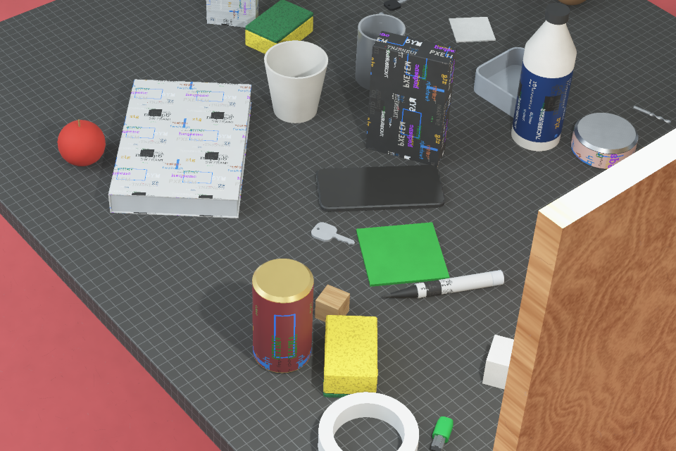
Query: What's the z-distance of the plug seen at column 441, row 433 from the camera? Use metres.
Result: 1.41 metres
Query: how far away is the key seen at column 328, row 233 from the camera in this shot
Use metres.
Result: 1.64 metres
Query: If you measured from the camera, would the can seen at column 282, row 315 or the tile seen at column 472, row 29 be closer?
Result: the can
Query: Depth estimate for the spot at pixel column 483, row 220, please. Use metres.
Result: 1.68 metres
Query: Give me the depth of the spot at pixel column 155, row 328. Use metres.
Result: 1.52 metres
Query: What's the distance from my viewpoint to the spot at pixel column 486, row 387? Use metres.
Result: 1.48 metres
